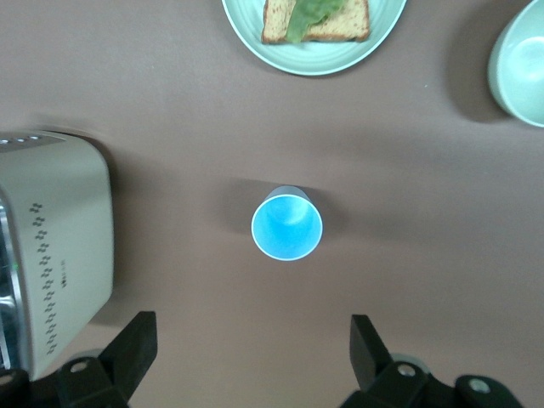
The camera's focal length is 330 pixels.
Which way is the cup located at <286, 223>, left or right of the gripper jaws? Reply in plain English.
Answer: From what I can see, right.
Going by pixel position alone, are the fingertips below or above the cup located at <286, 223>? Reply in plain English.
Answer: In the photo, the fingertips are below the cup located at <286, 223>.
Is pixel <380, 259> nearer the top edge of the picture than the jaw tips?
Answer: Yes.
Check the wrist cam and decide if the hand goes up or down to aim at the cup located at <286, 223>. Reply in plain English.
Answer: Camera frame says up.
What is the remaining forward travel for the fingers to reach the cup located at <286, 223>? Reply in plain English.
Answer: Estimated 280 mm.
